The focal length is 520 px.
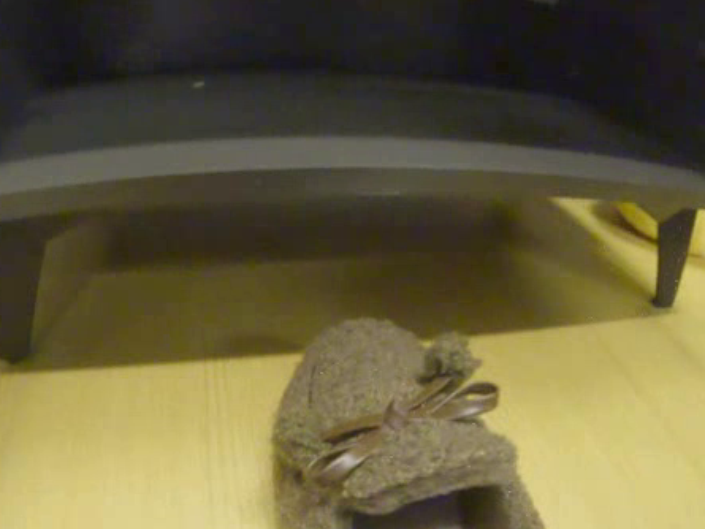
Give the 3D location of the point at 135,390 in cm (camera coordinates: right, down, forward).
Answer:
(-11.2, 7.2, 23.6)

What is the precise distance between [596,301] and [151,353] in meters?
0.309

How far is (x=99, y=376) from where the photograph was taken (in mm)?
242

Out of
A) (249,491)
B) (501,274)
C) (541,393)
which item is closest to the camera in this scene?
(249,491)

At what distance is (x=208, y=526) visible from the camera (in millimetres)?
177

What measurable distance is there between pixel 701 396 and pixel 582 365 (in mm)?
98

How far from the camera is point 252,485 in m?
0.199

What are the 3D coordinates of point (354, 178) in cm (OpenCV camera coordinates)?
(0.1, -4.3, 21.9)

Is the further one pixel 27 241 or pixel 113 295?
pixel 113 295

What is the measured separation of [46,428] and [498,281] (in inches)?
12.17

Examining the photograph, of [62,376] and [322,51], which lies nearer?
[62,376]

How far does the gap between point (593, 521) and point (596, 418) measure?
0.073 m

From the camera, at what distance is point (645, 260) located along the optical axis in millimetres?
417

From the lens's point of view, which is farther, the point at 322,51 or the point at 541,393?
the point at 322,51

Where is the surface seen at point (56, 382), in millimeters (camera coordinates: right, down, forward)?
(-160, 70, 234)

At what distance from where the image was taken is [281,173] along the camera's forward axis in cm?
21.1

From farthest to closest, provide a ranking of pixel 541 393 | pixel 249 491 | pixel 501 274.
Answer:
pixel 501 274, pixel 541 393, pixel 249 491

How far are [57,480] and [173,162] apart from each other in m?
0.174

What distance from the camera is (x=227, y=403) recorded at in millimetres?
237

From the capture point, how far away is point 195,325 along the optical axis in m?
0.284

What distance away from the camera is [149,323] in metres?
0.282

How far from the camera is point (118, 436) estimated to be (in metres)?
0.210

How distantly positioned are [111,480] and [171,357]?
0.089 m
